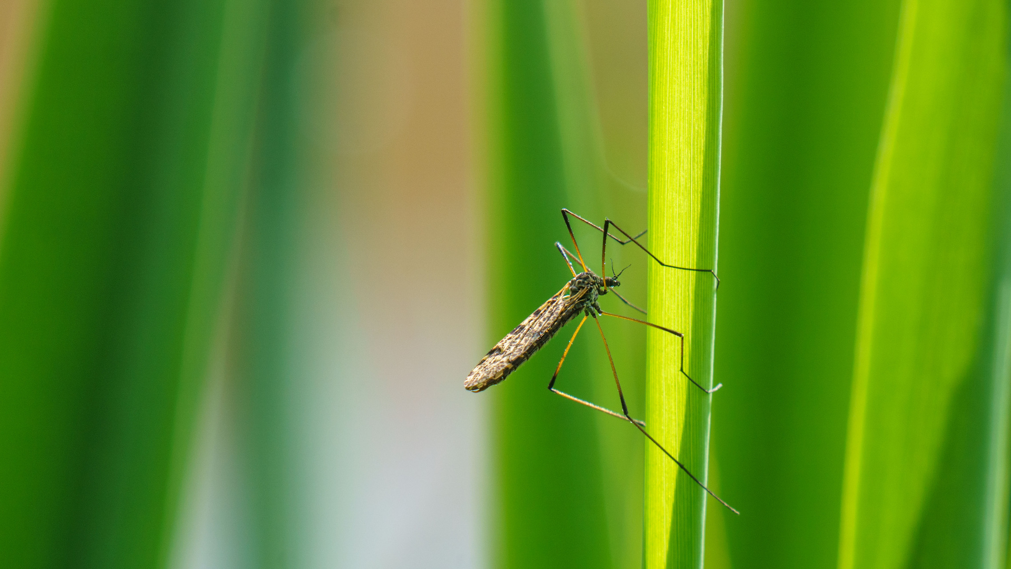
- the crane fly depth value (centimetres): 5.7
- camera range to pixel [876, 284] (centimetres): 4.0
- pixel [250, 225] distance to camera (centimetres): 6.6
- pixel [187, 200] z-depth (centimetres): 4.8
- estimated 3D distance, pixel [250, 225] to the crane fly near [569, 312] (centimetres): 2.9
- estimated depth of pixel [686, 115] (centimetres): 3.6
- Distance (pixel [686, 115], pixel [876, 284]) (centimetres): 1.4
